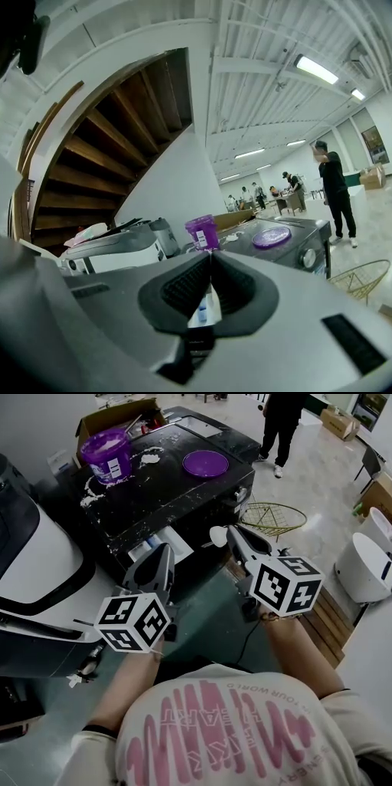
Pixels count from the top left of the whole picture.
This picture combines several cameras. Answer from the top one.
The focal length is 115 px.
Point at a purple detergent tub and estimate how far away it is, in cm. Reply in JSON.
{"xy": [202, 229], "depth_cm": 55.8}
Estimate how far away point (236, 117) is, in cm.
213.8
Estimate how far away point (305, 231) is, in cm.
35.1
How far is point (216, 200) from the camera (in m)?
1.810
